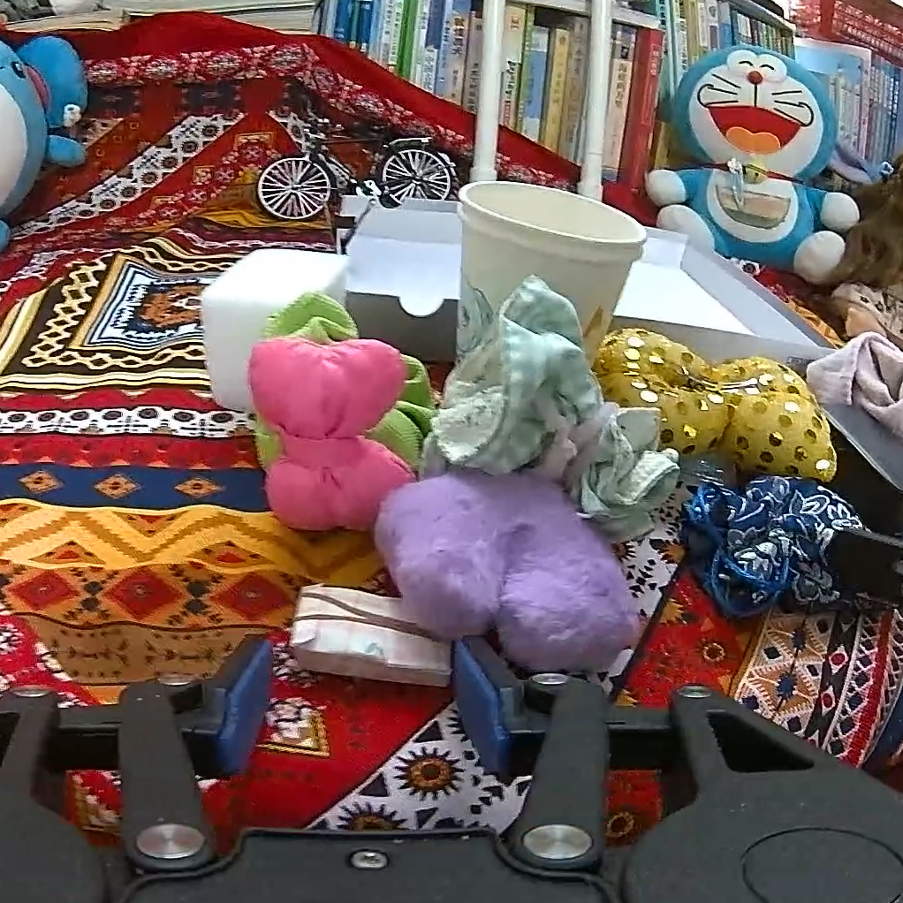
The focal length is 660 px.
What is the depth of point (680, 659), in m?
0.185
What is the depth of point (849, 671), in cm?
17.9
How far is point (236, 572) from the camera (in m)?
0.201
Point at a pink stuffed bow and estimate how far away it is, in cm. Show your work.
Location: (320, 394)
Edge pixels: (323, 344), (339, 527)
Size in pixels = √((339 - 323)² + (527 - 344)²) = 184 px
Actual size ≈ 5.6 cm
Distance = focal length · actual size / size in pixels = 660 · 5.6 / 184 = 20.1 cm
